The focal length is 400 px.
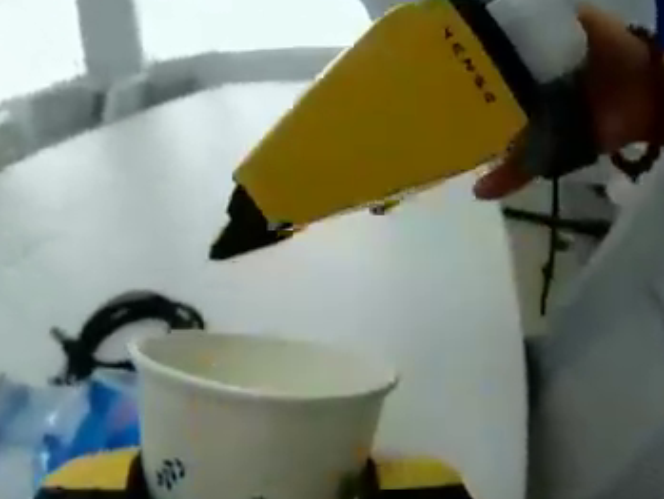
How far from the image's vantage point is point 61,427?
0.16 metres

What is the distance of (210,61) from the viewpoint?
2.38 meters

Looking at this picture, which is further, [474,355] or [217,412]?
[474,355]

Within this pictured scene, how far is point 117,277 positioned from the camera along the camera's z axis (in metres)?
0.36

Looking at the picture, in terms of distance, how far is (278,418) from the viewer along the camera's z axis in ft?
0.22

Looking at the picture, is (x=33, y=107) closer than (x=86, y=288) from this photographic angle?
No

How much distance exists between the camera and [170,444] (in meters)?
0.07

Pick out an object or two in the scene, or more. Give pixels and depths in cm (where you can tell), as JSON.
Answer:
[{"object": "white table", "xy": [99, 216], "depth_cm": 49.9}, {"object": "white paper cup", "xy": [261, 473], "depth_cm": 6.7}, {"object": "coiled black cable", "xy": [128, 319]}, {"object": "blue plastic packet", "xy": [33, 425], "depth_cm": 18.4}]

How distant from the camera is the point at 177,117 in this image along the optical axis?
1.16 meters

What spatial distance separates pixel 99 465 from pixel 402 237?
39.0 cm

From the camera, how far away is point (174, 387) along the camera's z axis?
0.07 m

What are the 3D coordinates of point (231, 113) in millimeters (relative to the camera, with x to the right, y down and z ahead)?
(-286, -410, 1131)

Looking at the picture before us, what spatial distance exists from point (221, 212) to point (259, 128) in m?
0.50

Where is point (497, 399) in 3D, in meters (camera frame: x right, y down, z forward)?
(0.115, 0.095, 0.242)

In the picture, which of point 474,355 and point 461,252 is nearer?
point 474,355

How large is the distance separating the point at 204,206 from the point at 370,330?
1.019 ft

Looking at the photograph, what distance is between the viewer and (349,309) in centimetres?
32.5
